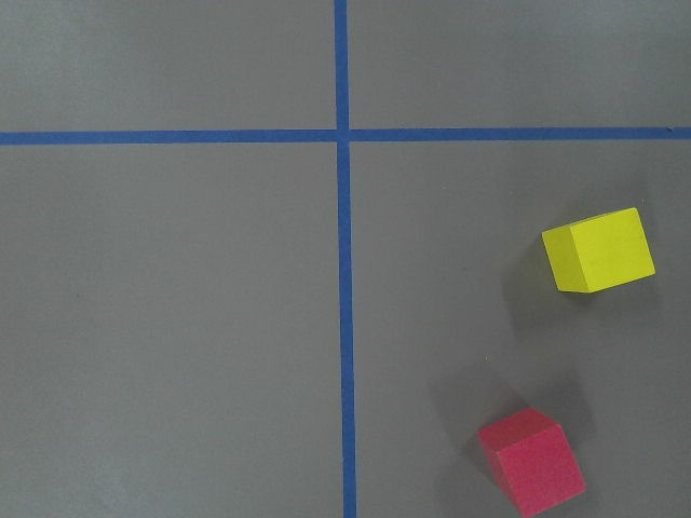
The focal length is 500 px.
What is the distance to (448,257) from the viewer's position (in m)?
0.40

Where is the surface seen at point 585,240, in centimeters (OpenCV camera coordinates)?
(16.8, -1.5, 35.0)

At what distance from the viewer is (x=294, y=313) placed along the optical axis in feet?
1.29

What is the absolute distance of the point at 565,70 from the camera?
0.40 m

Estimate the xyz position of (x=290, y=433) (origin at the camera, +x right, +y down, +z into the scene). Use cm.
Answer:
(-4.2, 13.4, 39.0)

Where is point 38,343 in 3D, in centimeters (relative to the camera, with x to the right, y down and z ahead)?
(-23.6, 6.4, 38.5)

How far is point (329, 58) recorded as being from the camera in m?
0.40

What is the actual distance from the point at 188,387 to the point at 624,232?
1.117ft

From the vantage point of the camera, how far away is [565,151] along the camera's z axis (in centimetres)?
40.2

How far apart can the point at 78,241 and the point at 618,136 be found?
1.429 ft

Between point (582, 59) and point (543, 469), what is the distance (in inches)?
12.50

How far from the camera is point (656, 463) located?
39.9 centimetres

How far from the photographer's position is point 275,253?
0.39 m

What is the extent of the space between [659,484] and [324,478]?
0.27 m

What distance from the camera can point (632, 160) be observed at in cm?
40.4

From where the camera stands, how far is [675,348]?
40.1 centimetres

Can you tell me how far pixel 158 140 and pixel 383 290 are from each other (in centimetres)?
21.2

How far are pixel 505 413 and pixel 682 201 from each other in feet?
0.73
